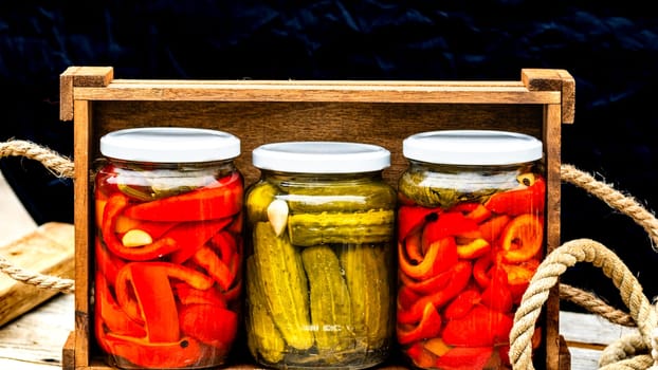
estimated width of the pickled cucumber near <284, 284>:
0.027 metres
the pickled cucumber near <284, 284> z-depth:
0.937 metres
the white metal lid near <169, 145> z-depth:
0.926 metres
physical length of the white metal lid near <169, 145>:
0.085 metres
